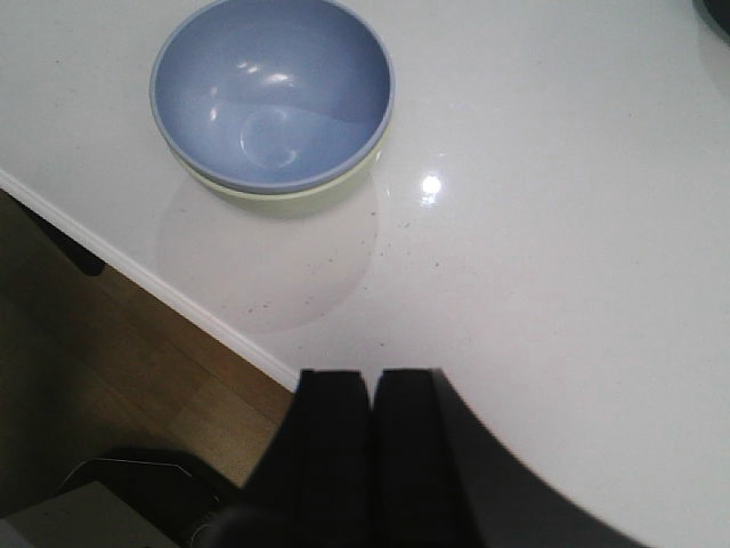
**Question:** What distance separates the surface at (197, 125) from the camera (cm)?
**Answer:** 34.4 centimeters

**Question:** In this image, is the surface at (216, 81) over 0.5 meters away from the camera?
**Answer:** no

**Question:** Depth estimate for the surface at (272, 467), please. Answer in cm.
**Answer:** 8.2 centimeters

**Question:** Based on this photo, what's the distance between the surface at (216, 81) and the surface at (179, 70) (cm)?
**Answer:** 2.7 centimeters

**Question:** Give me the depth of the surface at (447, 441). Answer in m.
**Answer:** 0.087 meters

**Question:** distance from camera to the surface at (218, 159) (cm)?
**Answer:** 34.6 centimeters

